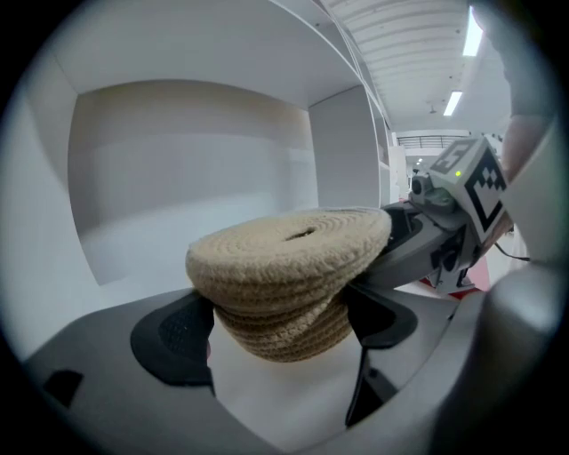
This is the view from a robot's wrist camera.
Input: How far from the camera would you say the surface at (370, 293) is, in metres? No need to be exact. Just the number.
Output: 0.07
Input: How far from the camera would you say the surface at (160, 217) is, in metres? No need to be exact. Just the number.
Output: 0.26
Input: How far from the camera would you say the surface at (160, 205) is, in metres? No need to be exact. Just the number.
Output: 0.26
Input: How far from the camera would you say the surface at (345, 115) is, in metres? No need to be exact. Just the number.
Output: 0.32
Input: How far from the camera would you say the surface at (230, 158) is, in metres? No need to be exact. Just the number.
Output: 0.37
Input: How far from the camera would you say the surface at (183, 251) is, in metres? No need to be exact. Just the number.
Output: 0.31
